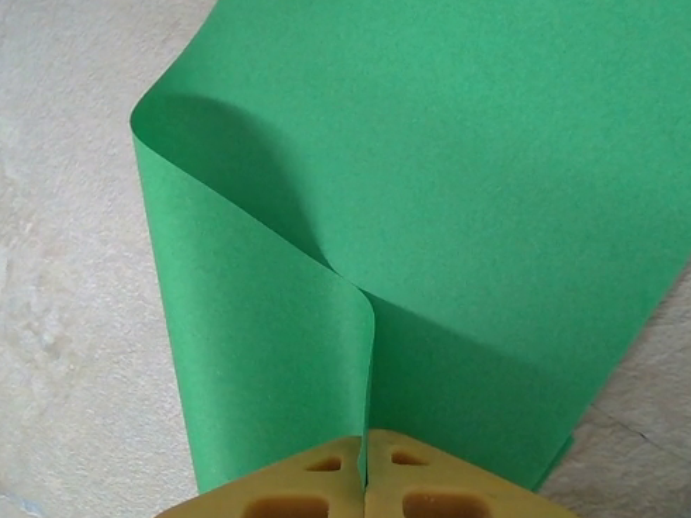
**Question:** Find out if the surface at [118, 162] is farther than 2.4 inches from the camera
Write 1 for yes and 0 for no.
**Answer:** 1

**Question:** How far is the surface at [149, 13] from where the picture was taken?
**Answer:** 5 inches

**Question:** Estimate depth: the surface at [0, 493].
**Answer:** 6 inches

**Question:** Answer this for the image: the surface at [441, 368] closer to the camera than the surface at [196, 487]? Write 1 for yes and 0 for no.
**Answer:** 1

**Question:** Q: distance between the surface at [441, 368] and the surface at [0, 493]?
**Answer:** 5 inches

